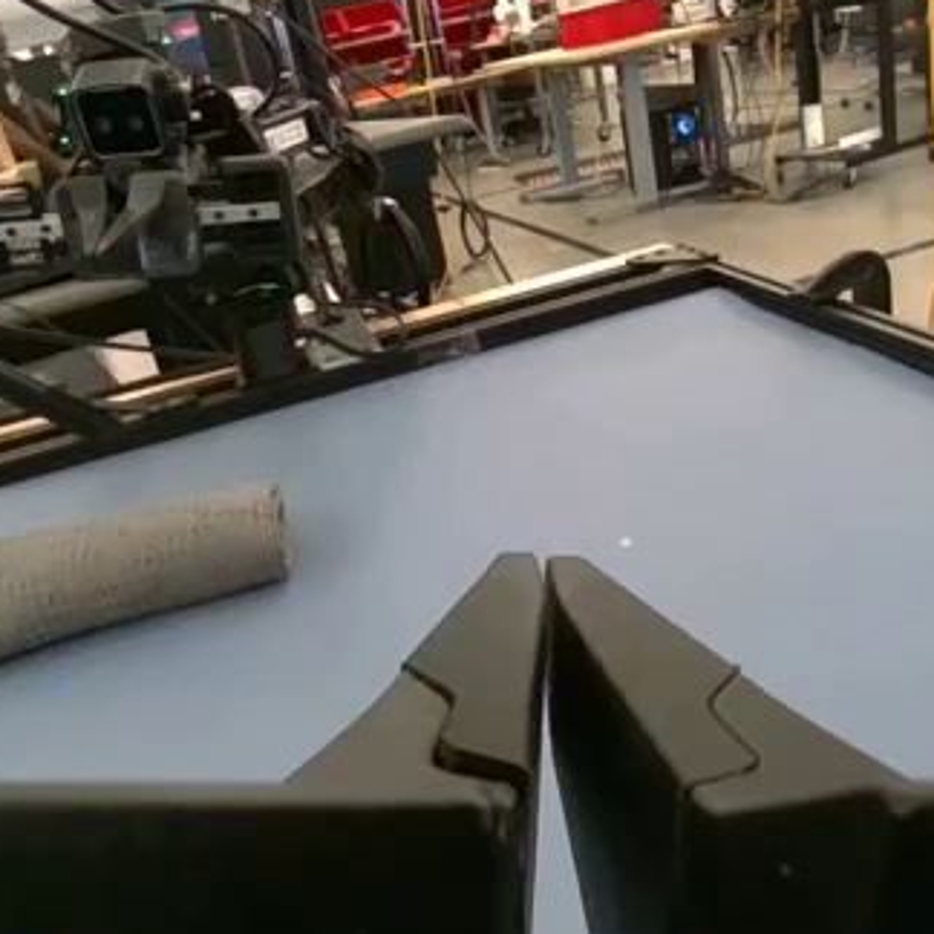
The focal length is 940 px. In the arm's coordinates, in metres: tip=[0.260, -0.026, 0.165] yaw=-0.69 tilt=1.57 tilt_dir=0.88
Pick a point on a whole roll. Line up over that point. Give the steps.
Whole roll: at (24, 583)
Going straight down, the gripper lands: below the picture
Error right in the picture ≈ -0.234 m
Error up in the picture ≈ 0.280 m
Picture right, in the arm's axes = (cos(yaw), sin(yaw)) = (cos(-0.69), sin(-0.69)) = (0.771, -0.637)
Picture up, in the arm's axes = (-sin(yaw), cos(yaw)) = (0.637, 0.771)
Move = error right × picture right + error up × picture up = -0.234 × (0.771, -0.637) + 0.280 × (0.637, 0.771) = (-0.002, 0.365) m
Target = tip + move = (0.260, -0.026) + (-0.002, 0.365) = (0.258, 0.339) m
Distance to move = √((-0.002)² + 0.365²) = 0.365 m
Already lined up (within 0.02 m)? 0.365 ≥ 0.02, so no
